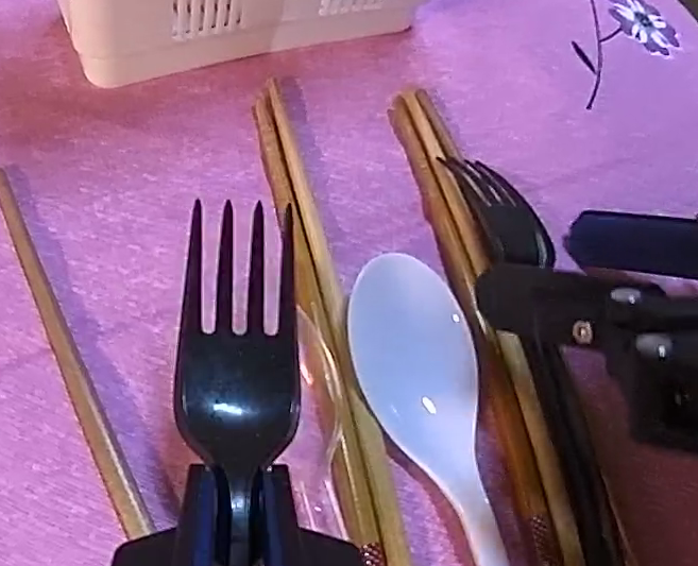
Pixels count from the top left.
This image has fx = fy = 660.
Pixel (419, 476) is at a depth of 7 inches.
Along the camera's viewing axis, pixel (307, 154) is 8 inches out.
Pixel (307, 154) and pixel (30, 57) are 4 inches apart.
